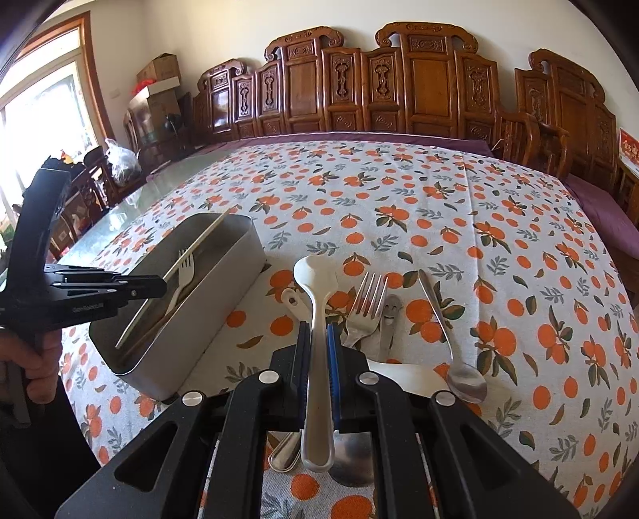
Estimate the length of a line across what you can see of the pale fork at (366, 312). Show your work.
Physical size ≈ 2.7 cm
Endpoints: (352, 306), (380, 318)
Size in pixels = √((380 − 352)² + (318 − 306)²) = 30 px
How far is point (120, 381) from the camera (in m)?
0.18
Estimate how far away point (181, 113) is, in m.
1.56
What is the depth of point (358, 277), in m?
0.24
